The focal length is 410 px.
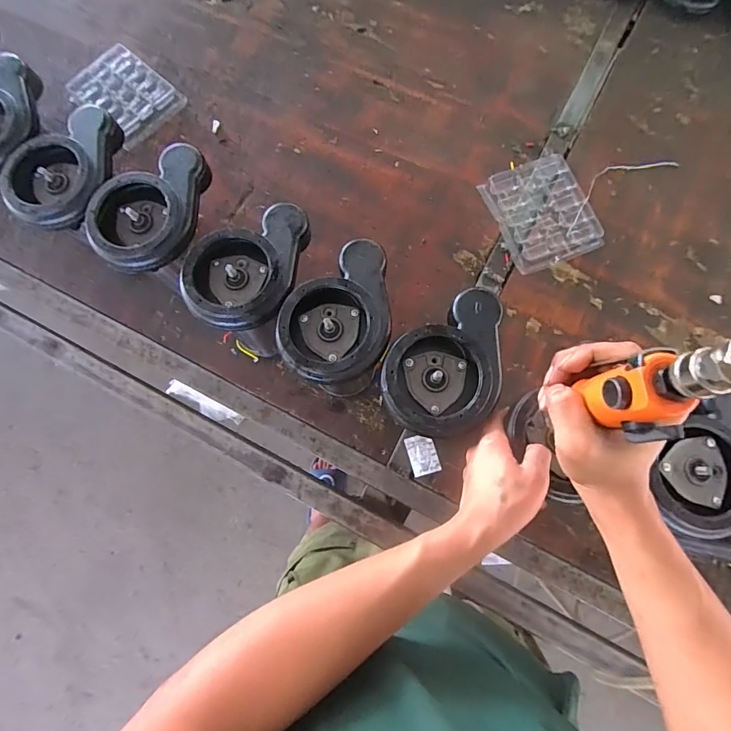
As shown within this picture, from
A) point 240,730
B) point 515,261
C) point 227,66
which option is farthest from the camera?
point 227,66

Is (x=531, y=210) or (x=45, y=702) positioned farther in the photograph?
(x=45, y=702)

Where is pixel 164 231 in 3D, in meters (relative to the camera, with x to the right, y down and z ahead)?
(-0.239, -0.160, 0.492)

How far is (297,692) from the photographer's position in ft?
0.924

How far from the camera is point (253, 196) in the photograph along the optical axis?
0.707 m

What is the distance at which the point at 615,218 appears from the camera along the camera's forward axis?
67.0 centimetres

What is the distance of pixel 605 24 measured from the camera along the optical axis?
76.9cm

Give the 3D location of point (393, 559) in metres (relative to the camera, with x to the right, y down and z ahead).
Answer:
(0.022, 0.157, 0.335)

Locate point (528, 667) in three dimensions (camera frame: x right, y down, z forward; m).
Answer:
(0.162, 0.301, 0.413)

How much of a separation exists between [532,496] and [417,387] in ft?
0.500

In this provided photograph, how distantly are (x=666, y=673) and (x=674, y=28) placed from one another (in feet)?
3.385

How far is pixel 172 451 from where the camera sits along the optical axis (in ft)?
4.896

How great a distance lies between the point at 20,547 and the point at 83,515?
7.02 inches

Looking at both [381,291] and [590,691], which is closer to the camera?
[381,291]

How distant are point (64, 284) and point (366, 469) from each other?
58.3 cm

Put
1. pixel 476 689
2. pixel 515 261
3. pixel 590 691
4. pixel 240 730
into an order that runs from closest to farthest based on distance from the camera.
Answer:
1. pixel 240 730
2. pixel 476 689
3. pixel 590 691
4. pixel 515 261

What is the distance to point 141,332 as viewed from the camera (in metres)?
0.631

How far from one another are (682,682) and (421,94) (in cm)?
83.6

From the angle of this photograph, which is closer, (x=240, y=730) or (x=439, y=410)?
(x=240, y=730)

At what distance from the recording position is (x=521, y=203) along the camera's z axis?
0.669 metres

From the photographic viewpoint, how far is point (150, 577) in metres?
1.304

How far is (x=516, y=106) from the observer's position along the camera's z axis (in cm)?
73.5

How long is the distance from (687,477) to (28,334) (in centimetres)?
87.1
